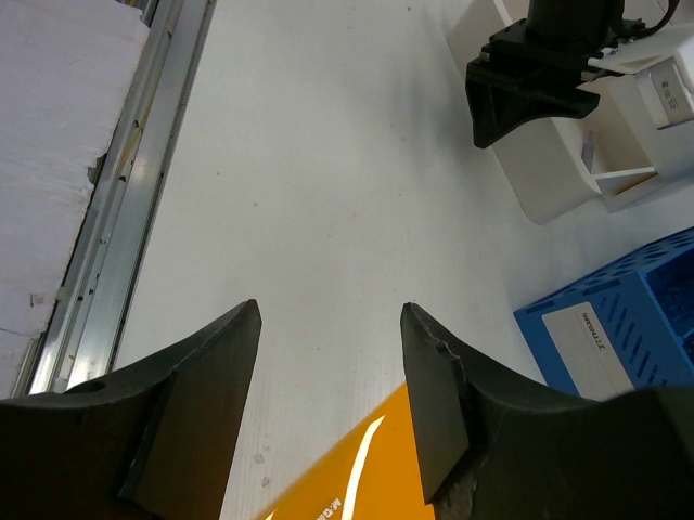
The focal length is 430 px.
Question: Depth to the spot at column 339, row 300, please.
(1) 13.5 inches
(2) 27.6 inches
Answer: 1

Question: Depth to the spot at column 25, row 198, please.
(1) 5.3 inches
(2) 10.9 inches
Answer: 2

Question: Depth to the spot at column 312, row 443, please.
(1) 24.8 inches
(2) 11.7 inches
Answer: 2

